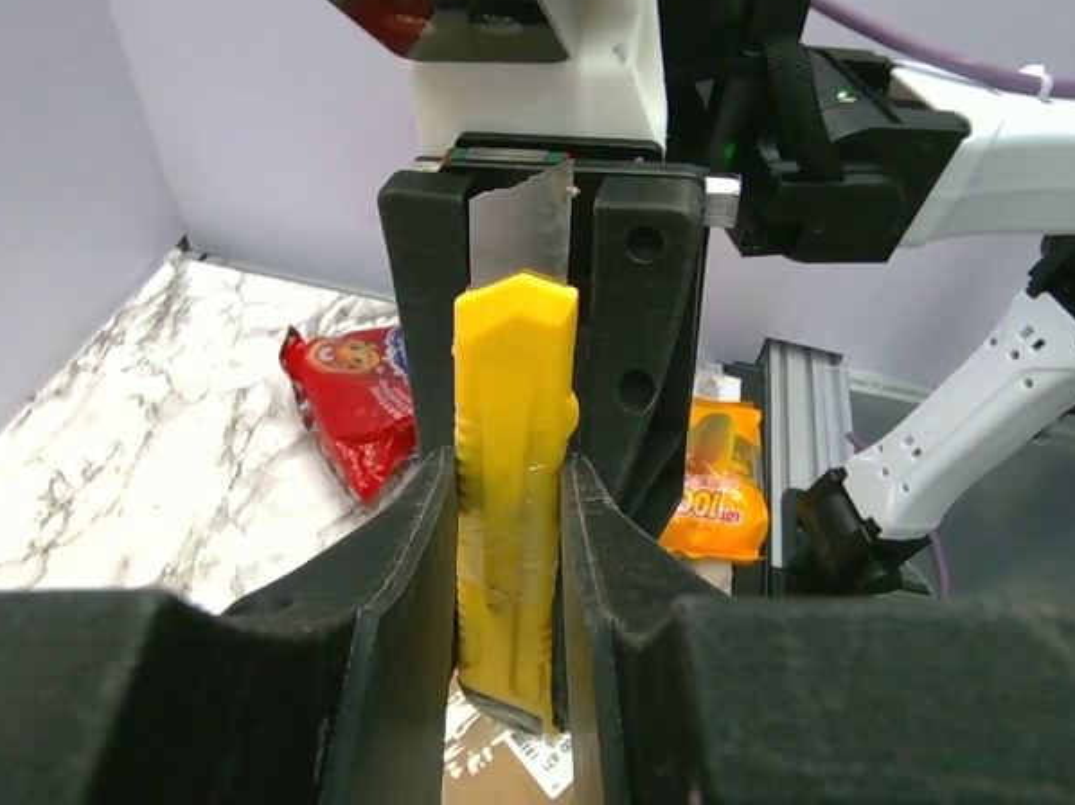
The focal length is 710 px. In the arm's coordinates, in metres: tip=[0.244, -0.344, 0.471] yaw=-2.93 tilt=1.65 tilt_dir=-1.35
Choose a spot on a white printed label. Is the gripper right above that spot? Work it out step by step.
White printed label: pixel (547, 759)
Spot straight below the gripper: (512, 470)
Offset right in the picture ~ 0.037 m
Offset up in the picture ~ 0.046 m, after correcting for the viewing angle (in raw pixels, the point is below the landing spot)
Picture right, in the arm's axes = (cos(yaw), sin(yaw)) = (cos(-2.93), sin(-2.93)) = (-0.978, -0.210)
Picture up, in the arm's axes = (-sin(yaw), cos(yaw)) = (0.210, -0.978)
Move = offset right * picture right + offset up * picture up = 0.037 * (-0.978, -0.210) + 0.046 * (0.210, -0.978) = (-0.027, -0.053) m
Target = tip + move = (0.244, -0.344) + (-0.027, -0.053) = (0.217, -0.397) m
Distance to move = sqrt((-0.027)**2 + (-0.053)**2) = 0.059 m
Lined up (within 0.02 m)? 0.059 >= 0.02, so no
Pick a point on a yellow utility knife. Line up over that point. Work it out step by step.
Yellow utility knife: pixel (515, 324)
Spot straight below the gripper: (512, 470)
Offset right in the picture ~ -0.002 m
Offset up in the picture ~ 0.004 m
Picture right, in the arm's axes = (cos(yaw), sin(yaw)) = (cos(-2.93), sin(-2.93)) = (-0.978, -0.210)
Picture up, in the arm's axes = (-sin(yaw), cos(yaw)) = (0.210, -0.978)
Move = offset right * picture right + offset up * picture up = -0.002 * (-0.978, -0.210) + 0.004 * (0.210, -0.978) = (0.003, -0.003) m
Target = tip + move = (0.244, -0.344) + (0.003, -0.003) = (0.247, -0.347) m
Distance to move = sqrt(0.003**2 + (-0.003)**2) = 0.004 m
Lined up already (within 0.02 m)? 0.004 < 0.02, so yes
